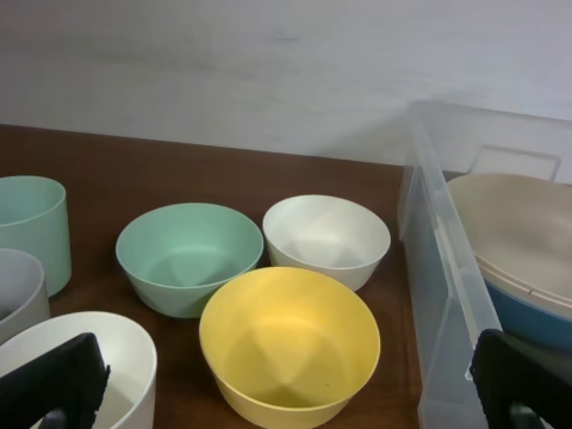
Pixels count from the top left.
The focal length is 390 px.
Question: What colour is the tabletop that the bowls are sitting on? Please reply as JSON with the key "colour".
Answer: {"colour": "dark brown"}

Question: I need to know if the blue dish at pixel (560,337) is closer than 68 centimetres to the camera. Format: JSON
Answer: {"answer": true}

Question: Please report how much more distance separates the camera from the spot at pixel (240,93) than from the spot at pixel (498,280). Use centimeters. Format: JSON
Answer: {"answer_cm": 29.6}

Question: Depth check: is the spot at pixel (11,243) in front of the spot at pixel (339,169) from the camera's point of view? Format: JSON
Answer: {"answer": true}

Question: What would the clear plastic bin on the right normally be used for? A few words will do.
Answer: Storing or carrying things

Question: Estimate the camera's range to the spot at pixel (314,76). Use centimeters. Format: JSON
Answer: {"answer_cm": 55.9}

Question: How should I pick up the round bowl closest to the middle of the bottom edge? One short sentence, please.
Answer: Grip it by the rim with one finger inside and one outside, then lift it straight up.

